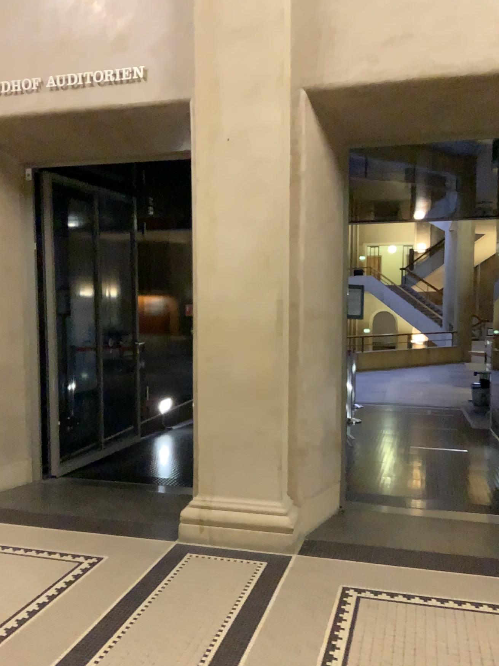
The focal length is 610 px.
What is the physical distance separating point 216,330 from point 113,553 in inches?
55.9

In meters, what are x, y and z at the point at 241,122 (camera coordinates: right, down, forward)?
(-0.05, -1.23, 3.58)

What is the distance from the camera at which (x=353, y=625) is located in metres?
2.73

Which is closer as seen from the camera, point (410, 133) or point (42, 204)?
point (410, 133)

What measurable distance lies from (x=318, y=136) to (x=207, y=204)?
861 millimetres

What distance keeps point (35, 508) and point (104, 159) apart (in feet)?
8.41

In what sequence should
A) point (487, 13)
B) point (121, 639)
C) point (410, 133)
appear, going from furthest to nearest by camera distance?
1. point (410, 133)
2. point (487, 13)
3. point (121, 639)

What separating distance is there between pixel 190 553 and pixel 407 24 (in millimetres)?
3252

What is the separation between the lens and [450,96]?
140 inches

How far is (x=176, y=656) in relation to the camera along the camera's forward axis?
2.50m

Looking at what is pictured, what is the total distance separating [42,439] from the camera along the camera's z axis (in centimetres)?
498

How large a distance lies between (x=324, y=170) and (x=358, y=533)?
7.59 feet

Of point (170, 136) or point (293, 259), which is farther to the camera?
point (170, 136)

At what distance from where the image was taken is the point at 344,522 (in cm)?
398

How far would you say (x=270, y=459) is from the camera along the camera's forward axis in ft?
11.9

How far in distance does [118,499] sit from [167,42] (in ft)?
10.3

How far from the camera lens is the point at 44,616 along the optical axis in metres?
2.82

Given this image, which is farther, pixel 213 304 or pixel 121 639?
pixel 213 304

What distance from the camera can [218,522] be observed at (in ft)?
12.1

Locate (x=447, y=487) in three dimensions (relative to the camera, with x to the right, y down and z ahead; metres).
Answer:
(1.49, 1.17, 4.59)

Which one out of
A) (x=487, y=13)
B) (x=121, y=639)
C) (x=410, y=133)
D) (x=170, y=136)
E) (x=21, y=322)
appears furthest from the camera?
(x=21, y=322)

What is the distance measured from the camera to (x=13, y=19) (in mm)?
4180

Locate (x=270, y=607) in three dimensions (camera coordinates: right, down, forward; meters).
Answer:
(0.10, 1.30, 2.89)
